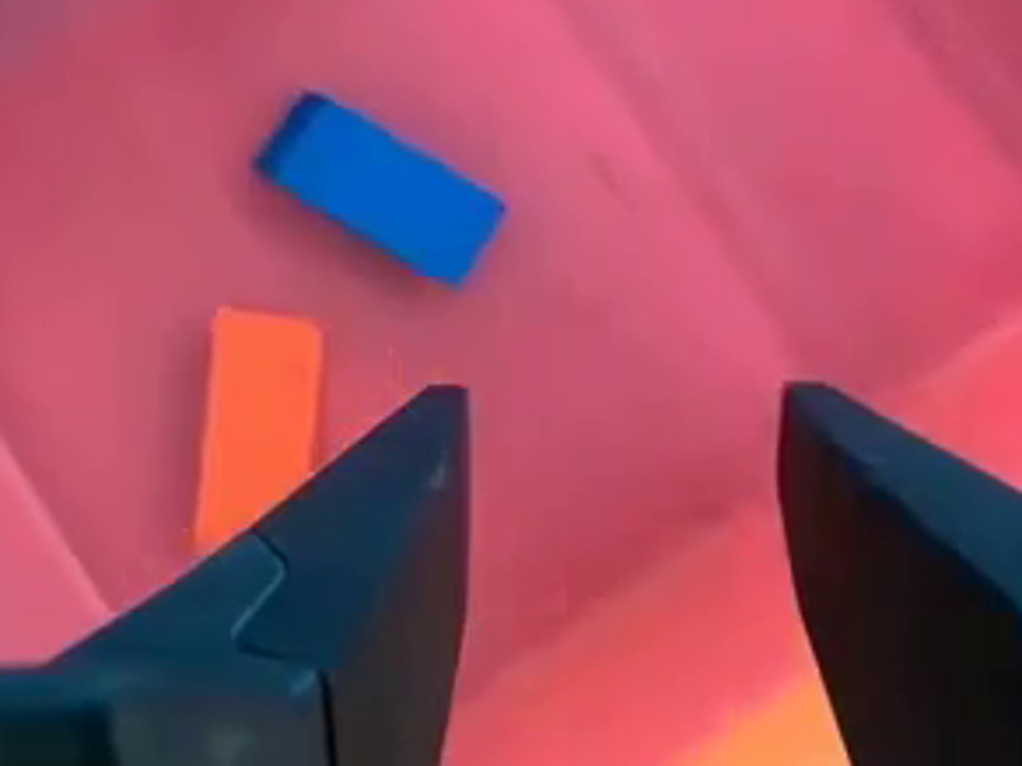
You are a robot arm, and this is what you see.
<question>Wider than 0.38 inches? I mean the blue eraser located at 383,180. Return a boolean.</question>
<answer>True</answer>
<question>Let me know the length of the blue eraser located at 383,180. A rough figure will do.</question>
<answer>Around 2 inches</answer>
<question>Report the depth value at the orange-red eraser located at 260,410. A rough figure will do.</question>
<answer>Around 9 inches</answer>
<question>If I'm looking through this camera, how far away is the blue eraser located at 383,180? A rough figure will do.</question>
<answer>Around 9 inches</answer>
